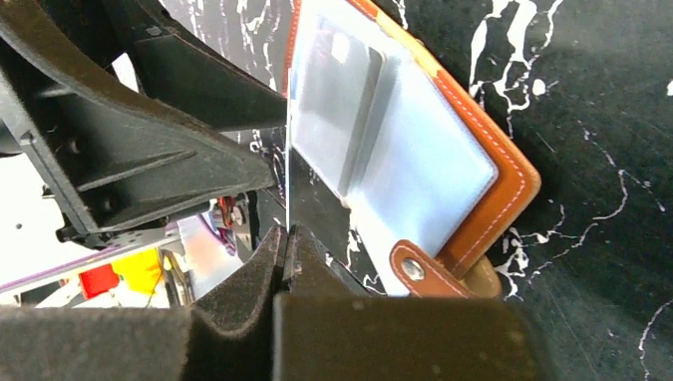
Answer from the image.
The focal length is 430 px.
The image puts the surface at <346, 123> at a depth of 20.9 cm.
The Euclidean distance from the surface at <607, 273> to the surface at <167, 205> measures 16.3 cm.
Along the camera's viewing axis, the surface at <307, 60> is 22.2 cm out.
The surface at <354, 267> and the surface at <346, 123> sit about 9.9 cm from each other.
